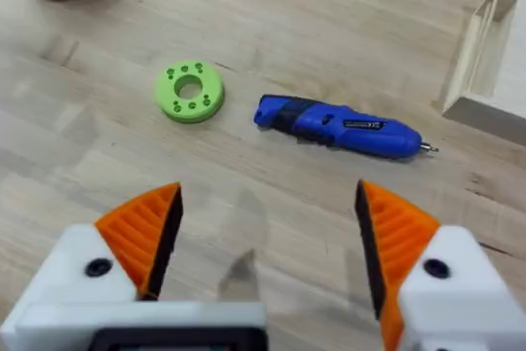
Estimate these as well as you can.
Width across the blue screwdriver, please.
49 millimetres or so.

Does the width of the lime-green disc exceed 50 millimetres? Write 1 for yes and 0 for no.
1

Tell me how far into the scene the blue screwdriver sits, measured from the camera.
Its depth is about 431 millimetres.

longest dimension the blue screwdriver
Looks like 222 millimetres.

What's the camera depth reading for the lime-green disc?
It's about 459 millimetres away.

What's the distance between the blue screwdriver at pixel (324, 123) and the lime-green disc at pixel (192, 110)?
Around 169 millimetres, point to point.

